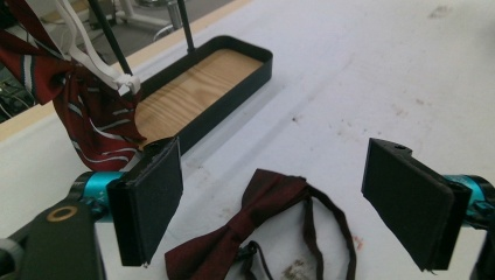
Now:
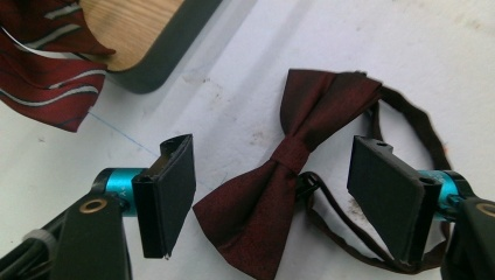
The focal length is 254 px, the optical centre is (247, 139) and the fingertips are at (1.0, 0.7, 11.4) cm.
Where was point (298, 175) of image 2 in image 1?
[244, 242]
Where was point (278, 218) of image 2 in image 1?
[219, 265]
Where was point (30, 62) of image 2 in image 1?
[97, 138]
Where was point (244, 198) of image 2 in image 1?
[200, 250]
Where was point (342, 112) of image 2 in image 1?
[280, 200]
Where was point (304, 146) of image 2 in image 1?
[249, 219]
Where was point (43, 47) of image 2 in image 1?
[106, 130]
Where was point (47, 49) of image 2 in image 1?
[107, 132]
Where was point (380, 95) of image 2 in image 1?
[308, 193]
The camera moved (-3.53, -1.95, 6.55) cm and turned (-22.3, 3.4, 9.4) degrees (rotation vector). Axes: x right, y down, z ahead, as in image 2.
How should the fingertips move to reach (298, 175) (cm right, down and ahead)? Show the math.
Same point in image 1: (244, 242)
Lens distortion: small
Without the rotation = (244, 242) rotated by (22.3, -3.4, -9.4) degrees = (237, 139)
Parallax in x = 237 - 298 = -61 px
Pixels from centre = 237 - 247 = -10 px
Depth = (focal length · move right - pixels from centre · move ahead) / parallax = (254 · (-3.53) - (-10) · 6.55) / (-61) = (-896.62 - (-65.5)) / (-61) = -831.12 / (-61) = 13.6 cm
Right of the camera = (x - centre x) · depth / focal length = (298 - 247) · 13.6 / 254 = 2.7 cm
Down from the camera = (y - centre y) · depth / focal length = (175 - 139) · 13.6 / 254 = 1.9 cm
Offset = (right, down, depth) - fingertips = (2.7, 1.9, 13.6) - (1.0, 0.7, 11.4) = (1.7, 1.2, 2.2) cm
Between the fingers? no
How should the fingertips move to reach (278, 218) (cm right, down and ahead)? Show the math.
Same point in image 1: (219, 265)
Lens distortion: small
Without the rotation = (219, 265) rotated by (22.3, -3.4, -9.4) degrees = (219, 162)
Parallax in x = 219 - 278 = -59 px
Pixels from centre = 219 - 247 = -28 px
Depth = (focal length · move right - pixels from centre · move ahead) / parallax = (254 · (-3.53) - (-28) · 6.55) / (-59) = (-896.62 - (-183.4)) / (-59) = -713.22 / (-59) = 12.1 cm
Right of the camera = (x - centre x) · depth / focal length = (278 - 247) · 12.1 / 254 = 1.5 cm
Down from the camera = (y - centre y) · depth / focal length = (218 - 139) · 12.1 / 254 = 3.8 cm
Offset = (right, down, depth) - fingertips = (1.5, 3.8, 12.1) - (1.0, 0.7, 11.4) = (0.5, 3.1, 0.7) cm
Between the fingers? no
